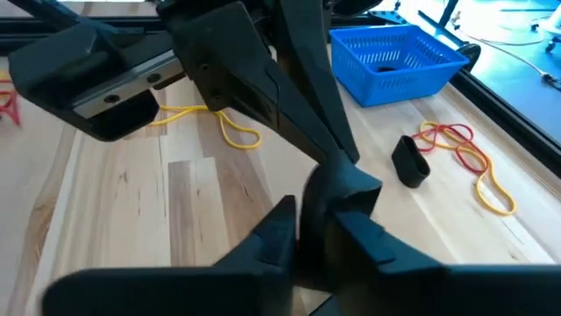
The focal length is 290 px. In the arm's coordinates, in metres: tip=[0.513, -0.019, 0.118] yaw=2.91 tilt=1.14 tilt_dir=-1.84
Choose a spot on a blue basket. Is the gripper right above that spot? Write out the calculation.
Blue basket: at (372, 55)
Where the gripper would land: (313, 205)
Gap right in the picture ≈ 0.129 m
Gap up in the picture ≈ 0.348 m
Picture right, in the arm's axes = (cos(yaw), sin(yaw)) = (cos(2.91), sin(2.91)) = (-0.973, 0.230)
Picture up, in the arm's axes = (-sin(yaw), cos(yaw)) = (-0.230, -0.973)
Move = gap right × picture right + gap up × picture up = 0.129 × (-0.973, 0.230) + 0.348 × (-0.230, -0.973) = (-0.206, -0.309) m
Target = tip + move = (0.513, -0.019) + (-0.206, -0.309) = (0.307, -0.328) m
Distance to move = √((-0.206)² + (-0.309)²) = 0.371 m
Lined up (within 0.02 m)? 0.371 ≥ 0.02, so no
